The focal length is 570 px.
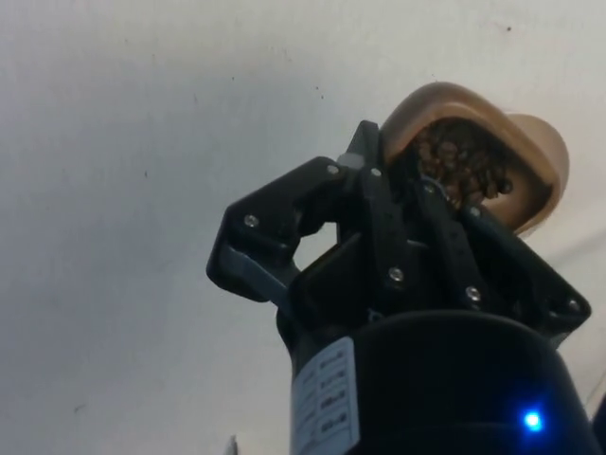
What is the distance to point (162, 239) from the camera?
0.475 metres

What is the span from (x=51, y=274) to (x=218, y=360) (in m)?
0.169

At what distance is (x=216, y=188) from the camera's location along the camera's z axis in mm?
462

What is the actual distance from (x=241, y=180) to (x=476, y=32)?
0.212 meters

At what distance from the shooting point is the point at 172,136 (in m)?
0.435

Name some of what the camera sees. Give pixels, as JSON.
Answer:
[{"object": "beans", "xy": [454, 162]}, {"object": "cup", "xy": [473, 166]}]

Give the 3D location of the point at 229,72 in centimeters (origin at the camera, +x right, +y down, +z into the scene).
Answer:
(-5.5, -12.0, 41.9)

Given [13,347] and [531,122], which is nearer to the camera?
[531,122]

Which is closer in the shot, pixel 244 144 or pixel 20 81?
pixel 20 81

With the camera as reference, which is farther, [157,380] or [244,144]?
[157,380]

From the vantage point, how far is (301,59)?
0.424 meters

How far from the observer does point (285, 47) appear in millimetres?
418

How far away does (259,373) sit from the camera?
56.5 centimetres

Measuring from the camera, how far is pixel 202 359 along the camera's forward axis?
0.544m

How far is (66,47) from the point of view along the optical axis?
1.288 ft

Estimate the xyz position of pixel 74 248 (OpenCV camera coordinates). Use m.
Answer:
(-0.186, 0.009, 0.466)

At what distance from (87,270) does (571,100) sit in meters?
0.423

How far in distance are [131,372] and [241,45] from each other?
0.312 m
